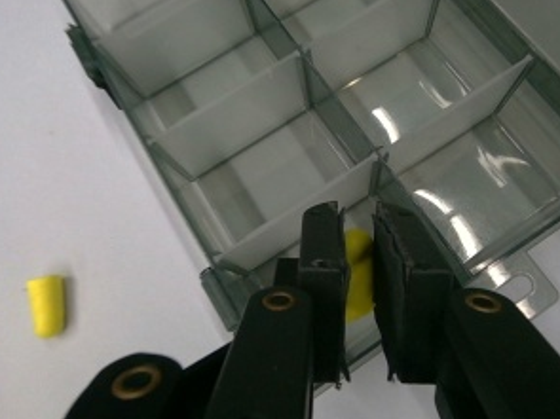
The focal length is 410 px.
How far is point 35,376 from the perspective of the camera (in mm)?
178

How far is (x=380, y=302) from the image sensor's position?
3.40 inches

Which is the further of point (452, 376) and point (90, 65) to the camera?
point (90, 65)

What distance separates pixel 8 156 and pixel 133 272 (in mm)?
89

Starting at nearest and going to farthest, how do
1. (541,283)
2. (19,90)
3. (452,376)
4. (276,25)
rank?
(452,376)
(541,283)
(276,25)
(19,90)

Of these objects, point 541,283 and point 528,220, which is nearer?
point 541,283

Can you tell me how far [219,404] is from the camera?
0.049 metres

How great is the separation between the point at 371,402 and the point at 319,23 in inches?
6.60

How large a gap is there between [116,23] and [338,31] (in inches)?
4.97

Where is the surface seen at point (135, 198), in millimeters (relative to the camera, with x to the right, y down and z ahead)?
(-64, -5, 189)

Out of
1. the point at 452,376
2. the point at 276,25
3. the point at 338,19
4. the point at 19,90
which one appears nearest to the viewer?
the point at 452,376

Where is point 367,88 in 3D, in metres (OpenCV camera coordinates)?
(0.040, -0.055, 0.183)

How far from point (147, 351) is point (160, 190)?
0.223 ft

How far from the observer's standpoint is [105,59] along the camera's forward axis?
0.524ft

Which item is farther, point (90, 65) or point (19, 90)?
point (19, 90)

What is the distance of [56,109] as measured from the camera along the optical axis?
0.209 meters

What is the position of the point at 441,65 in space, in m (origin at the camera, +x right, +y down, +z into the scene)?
(0.073, -0.065, 0.180)

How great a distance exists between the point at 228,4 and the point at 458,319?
160mm

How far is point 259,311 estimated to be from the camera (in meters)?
0.067

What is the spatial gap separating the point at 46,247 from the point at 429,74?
187 millimetres

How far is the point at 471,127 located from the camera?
17.1 centimetres

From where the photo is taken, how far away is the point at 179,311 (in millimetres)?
173

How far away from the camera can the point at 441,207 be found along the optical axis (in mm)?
165
